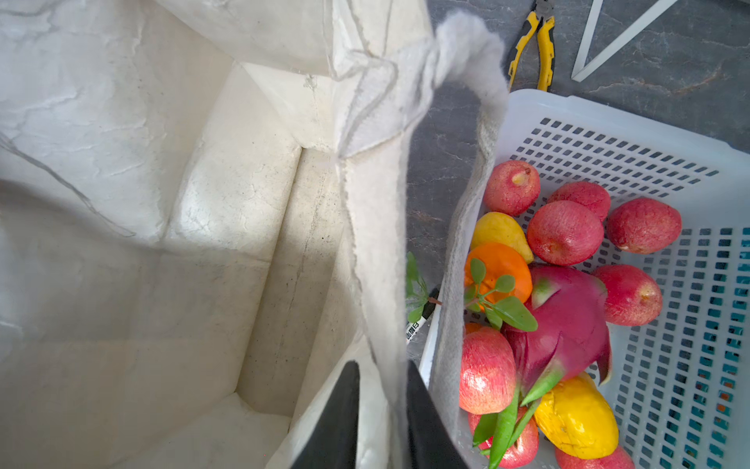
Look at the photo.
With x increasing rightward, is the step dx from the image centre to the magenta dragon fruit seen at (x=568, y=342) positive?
Yes.
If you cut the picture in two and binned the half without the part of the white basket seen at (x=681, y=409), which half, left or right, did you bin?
Left.
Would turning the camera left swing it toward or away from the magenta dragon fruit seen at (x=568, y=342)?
Away from.
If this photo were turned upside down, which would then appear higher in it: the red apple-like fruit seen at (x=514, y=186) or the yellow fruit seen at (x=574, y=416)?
The yellow fruit.
